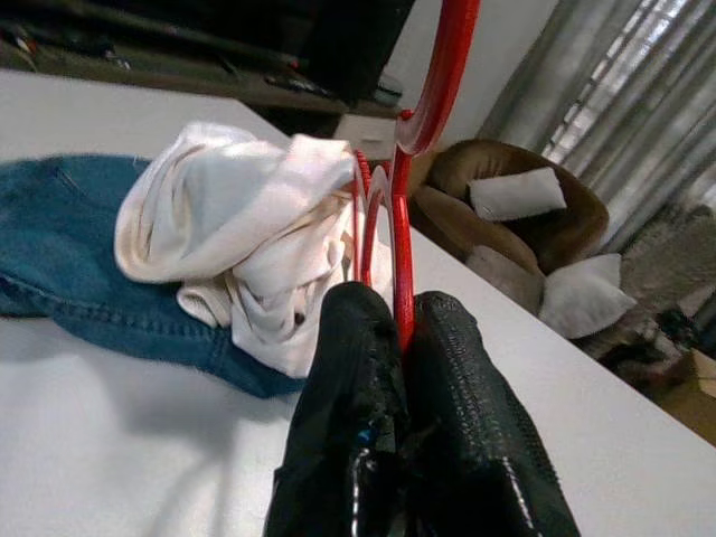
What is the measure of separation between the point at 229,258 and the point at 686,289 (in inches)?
45.33

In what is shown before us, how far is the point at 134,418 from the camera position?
26.7cm

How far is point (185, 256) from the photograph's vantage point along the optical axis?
291mm

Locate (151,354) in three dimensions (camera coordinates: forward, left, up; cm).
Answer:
(30.3, 13.8, -5.9)

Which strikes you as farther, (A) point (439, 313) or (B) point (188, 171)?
(B) point (188, 171)

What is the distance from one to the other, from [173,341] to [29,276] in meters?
0.094

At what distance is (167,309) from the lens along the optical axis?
316 millimetres

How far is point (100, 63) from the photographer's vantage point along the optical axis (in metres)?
0.933

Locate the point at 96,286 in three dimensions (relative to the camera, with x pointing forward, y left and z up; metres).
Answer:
(0.300, 0.173, -0.014)

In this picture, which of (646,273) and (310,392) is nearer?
(310,392)

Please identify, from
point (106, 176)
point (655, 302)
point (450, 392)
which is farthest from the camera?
point (655, 302)

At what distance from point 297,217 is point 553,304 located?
3.410 feet

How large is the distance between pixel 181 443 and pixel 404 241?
0.777ft

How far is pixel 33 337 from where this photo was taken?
11.04 inches

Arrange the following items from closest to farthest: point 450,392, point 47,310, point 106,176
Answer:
point 450,392 → point 47,310 → point 106,176

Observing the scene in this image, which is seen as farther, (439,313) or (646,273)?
(646,273)

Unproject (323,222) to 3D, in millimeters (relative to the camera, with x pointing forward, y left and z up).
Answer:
(304, 22, 29)

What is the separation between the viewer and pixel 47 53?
868 millimetres

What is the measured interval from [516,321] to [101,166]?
0.505 metres

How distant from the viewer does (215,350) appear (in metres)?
0.319

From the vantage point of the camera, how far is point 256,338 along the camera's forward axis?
31.1 centimetres

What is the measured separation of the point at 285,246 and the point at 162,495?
0.509ft

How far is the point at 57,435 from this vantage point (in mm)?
242
